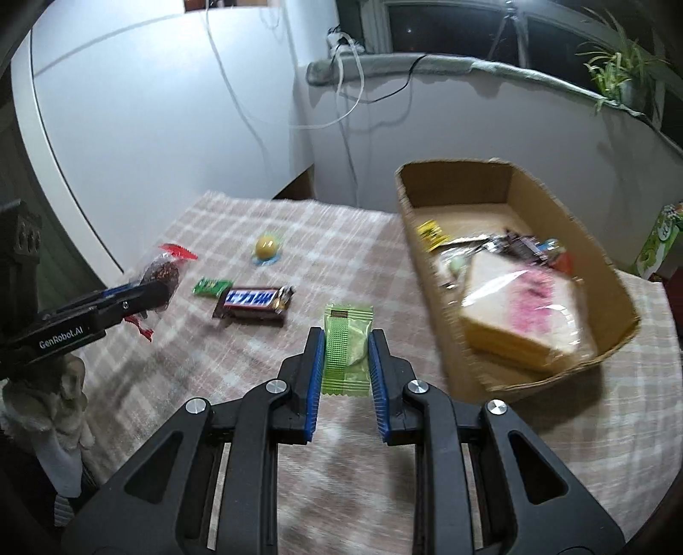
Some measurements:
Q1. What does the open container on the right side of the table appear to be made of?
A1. It appears to be made of brown cardboard.

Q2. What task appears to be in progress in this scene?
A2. Robotic grippers appear to be picking up packaged snacks from the table, probably to pack them together.

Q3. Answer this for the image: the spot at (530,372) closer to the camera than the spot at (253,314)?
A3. Yes

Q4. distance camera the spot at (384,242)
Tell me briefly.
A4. Looks like 28.1 cm.

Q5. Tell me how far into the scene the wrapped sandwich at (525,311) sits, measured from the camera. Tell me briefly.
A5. That's 15.0 cm.

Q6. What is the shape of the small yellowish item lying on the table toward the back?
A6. Round, like a ball

